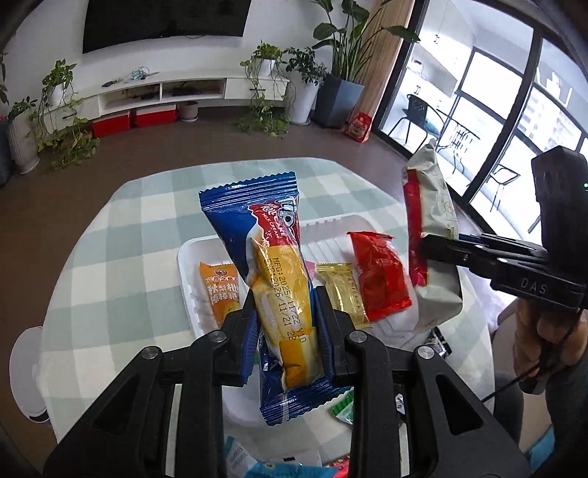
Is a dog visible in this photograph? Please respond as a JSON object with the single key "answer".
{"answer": "no"}

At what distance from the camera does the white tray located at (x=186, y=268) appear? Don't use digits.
two hundred twenty-four millimetres

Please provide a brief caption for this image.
Gripper holding a snack packet indoors

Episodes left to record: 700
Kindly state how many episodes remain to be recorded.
There are 700 episodes left to record.

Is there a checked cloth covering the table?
Yes, a checked cloth covers the table.

